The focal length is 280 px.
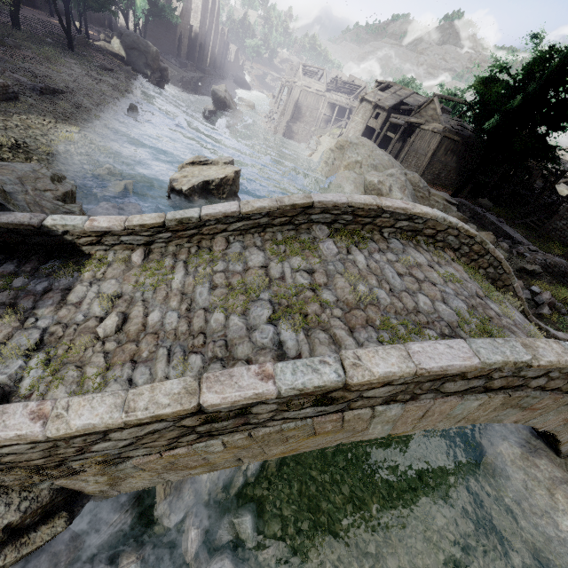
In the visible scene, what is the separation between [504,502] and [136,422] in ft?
29.5

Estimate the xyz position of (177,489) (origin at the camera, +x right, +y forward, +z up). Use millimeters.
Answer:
(-1653, 4391, -3176)

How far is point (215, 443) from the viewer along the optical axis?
334 cm

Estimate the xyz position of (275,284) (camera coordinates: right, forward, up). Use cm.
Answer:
(-14, 478, -1)

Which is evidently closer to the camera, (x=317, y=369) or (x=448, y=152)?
(x=317, y=369)

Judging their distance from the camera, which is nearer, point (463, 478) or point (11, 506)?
point (11, 506)

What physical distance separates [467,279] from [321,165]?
29.9 m

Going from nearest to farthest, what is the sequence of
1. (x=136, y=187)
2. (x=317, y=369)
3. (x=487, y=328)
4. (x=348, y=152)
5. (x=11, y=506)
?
(x=317, y=369) < (x=11, y=506) < (x=487, y=328) < (x=136, y=187) < (x=348, y=152)

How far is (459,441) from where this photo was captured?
26.4 ft

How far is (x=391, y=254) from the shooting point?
5.75 meters

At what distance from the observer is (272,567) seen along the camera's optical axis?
4.87m

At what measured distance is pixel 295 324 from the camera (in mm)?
4129

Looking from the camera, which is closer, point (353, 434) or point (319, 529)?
point (353, 434)

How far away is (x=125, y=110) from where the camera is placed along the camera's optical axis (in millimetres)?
19219

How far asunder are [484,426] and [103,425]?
974 cm

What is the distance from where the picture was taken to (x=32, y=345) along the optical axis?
3.90 meters

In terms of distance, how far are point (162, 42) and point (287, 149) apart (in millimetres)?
38101

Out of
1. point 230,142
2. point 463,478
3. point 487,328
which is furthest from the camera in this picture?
point 230,142

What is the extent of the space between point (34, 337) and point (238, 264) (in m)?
3.17

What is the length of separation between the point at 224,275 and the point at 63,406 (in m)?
2.83

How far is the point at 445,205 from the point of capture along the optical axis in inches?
851

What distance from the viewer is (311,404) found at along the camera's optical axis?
10.2 feet

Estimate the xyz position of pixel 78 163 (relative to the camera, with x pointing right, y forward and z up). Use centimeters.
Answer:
(-836, 1156, 490)
